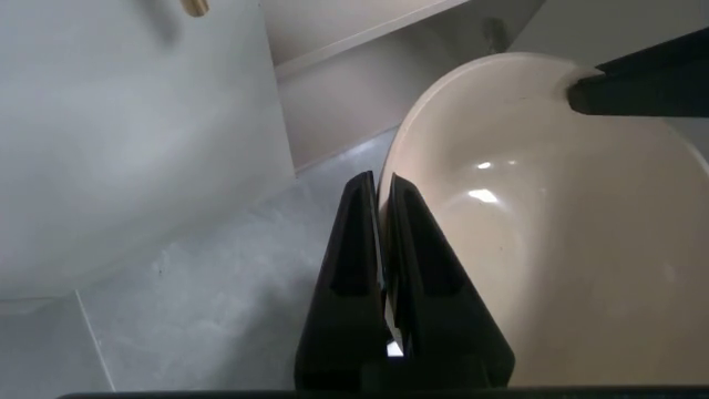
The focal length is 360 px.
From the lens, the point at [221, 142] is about 13.6 inches away.
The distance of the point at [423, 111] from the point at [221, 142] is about 10.5 inches.
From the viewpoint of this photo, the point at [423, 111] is 4.9 inches away.
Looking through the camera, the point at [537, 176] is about 6.7 inches away.
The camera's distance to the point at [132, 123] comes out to 9.8 inches.
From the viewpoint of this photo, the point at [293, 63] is 13.0 inches away.
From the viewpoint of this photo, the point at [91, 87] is 7.9 inches away.
